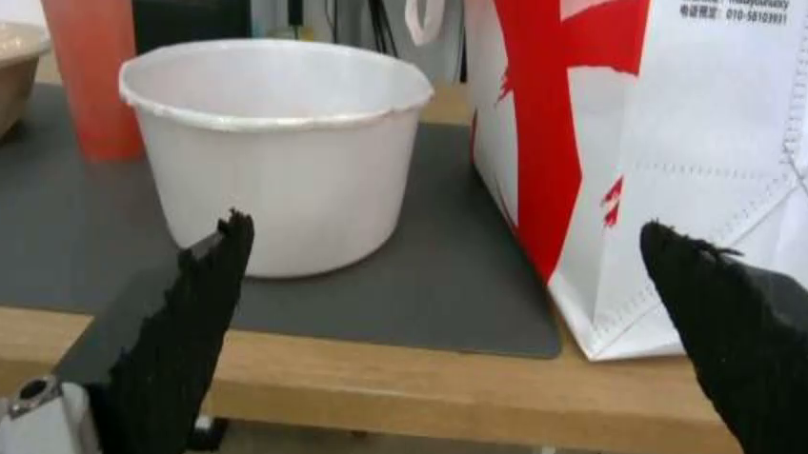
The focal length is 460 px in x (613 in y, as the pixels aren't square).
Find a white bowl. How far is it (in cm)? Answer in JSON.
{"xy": [292, 133], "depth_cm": 27.9}
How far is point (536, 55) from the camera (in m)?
0.281
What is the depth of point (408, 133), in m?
0.333
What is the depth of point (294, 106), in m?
0.469
